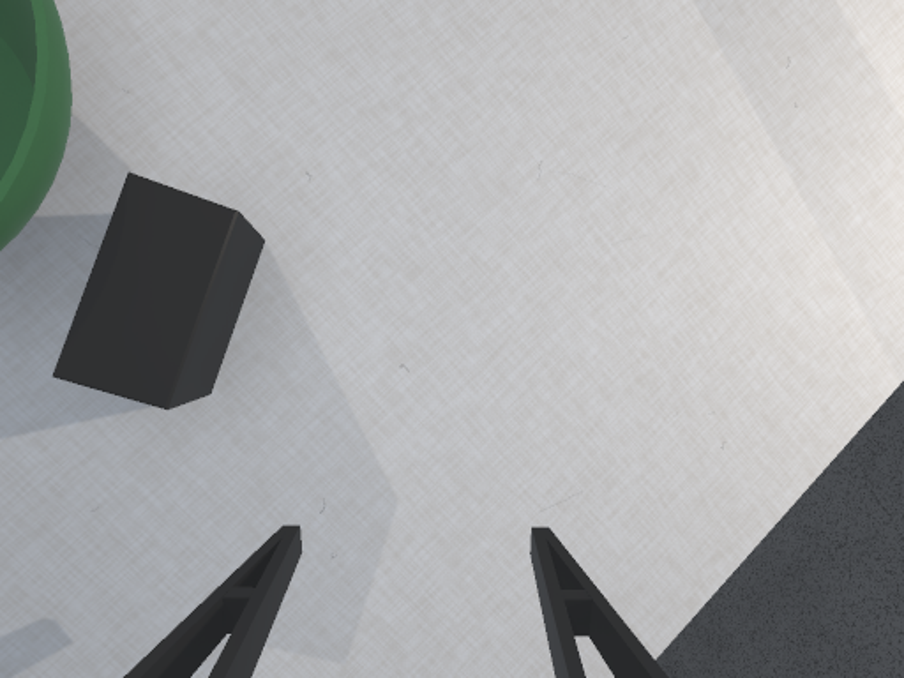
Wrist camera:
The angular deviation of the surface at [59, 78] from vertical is 10°.
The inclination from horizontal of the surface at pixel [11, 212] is 80°.
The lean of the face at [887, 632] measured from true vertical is 0°.
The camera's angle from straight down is 10°.
